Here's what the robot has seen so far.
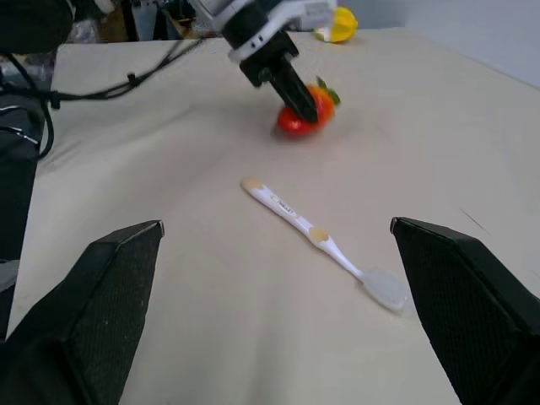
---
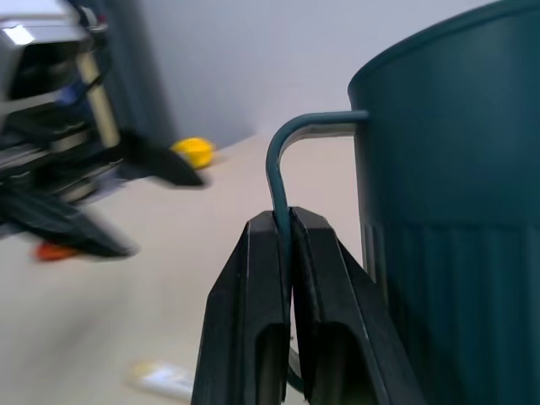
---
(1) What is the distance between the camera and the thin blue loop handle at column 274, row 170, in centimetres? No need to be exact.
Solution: That's 9 cm.
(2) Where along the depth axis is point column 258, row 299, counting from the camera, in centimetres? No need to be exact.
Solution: Point column 258, row 299 sits about 6 cm away.
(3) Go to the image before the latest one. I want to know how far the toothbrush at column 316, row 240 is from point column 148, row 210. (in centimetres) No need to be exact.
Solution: My estimate is 15 cm.
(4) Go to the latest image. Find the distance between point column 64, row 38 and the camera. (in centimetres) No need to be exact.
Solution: 16 cm, roughly.
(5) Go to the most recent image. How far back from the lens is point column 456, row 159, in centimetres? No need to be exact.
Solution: Somewhere near 7 cm.
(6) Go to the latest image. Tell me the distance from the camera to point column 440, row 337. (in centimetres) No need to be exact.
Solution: 8 cm from the camera.
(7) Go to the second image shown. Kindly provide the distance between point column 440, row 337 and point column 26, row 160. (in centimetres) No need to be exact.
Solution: About 20 cm, straight-line.
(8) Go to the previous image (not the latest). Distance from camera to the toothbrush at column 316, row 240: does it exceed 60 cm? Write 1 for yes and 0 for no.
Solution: 0
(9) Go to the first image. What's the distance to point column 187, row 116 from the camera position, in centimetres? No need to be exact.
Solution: About 41 cm.
